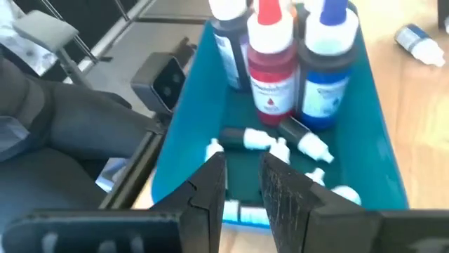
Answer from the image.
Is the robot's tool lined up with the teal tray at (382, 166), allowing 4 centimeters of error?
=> No
